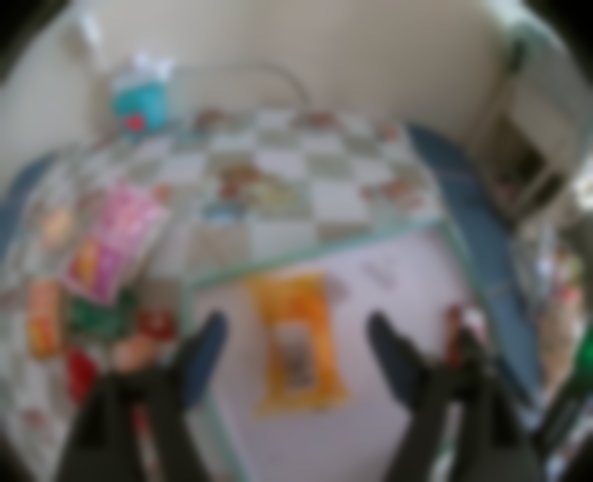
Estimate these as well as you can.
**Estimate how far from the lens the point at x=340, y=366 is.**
17.4 cm

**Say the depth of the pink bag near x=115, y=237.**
13.3 cm

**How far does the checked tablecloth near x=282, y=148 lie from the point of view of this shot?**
29.6 cm

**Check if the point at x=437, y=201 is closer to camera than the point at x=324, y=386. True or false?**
false

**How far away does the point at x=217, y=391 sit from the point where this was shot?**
15.2 cm

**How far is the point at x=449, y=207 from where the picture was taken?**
29.0 cm

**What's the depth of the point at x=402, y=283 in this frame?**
21.8 cm

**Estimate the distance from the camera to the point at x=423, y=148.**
36.1 cm

